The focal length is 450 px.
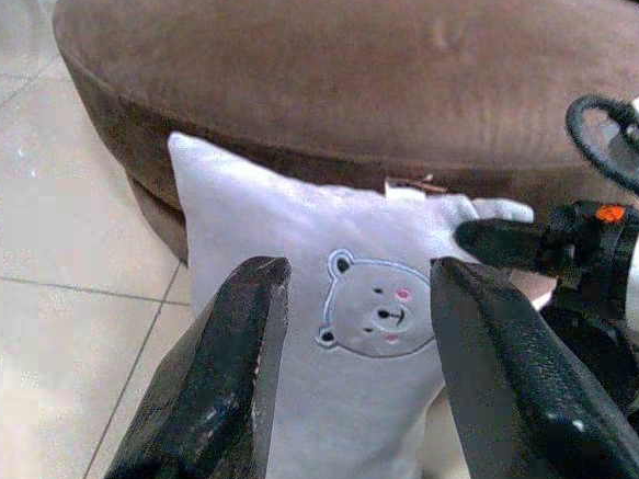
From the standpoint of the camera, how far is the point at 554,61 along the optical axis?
38.6cm

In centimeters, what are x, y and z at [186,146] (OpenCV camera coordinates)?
(-10.7, -7.6, 36.1)

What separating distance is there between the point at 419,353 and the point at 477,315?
0.27 m

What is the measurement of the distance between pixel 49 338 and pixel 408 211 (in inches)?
22.53

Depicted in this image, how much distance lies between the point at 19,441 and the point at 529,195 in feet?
2.08

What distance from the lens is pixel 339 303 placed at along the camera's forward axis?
0.32 m

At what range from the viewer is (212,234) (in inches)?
14.08

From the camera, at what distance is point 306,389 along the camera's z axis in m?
0.35

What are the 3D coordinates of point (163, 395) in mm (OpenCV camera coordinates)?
(-22, 22, 62)

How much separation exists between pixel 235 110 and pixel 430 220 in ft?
0.61

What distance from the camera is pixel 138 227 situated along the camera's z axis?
0.78 meters

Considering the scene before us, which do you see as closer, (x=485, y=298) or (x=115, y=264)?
(x=485, y=298)

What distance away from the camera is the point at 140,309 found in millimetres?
674

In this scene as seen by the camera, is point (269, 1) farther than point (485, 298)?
Yes

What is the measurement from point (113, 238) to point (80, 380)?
0.25 meters

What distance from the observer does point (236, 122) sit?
0.38 meters

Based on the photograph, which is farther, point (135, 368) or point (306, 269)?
point (135, 368)

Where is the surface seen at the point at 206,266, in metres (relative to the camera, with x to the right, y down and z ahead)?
(-0.093, 0.023, 0.372)

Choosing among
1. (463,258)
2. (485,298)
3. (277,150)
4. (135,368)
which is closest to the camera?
(485,298)

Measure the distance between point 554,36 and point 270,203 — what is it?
1.016 ft

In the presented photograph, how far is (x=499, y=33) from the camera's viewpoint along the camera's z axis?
39.9cm

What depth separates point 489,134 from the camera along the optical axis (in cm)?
35.5

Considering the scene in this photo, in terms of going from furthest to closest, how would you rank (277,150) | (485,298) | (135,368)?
(135,368) → (277,150) → (485,298)
